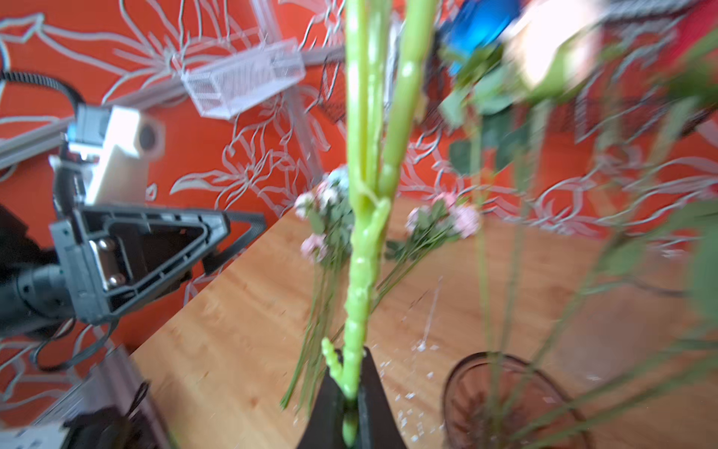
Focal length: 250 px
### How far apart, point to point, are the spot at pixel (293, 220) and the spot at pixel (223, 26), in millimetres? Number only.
522

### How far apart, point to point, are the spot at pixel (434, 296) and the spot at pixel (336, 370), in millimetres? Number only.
482

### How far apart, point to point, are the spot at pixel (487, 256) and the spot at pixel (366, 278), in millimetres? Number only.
578

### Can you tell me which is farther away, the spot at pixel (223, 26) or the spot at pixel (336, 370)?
spot at pixel (223, 26)

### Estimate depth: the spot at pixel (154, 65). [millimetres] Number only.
555

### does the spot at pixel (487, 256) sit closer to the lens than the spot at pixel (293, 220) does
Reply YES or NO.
YES

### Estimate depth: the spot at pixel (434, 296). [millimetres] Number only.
514

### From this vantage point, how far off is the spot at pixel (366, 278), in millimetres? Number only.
64

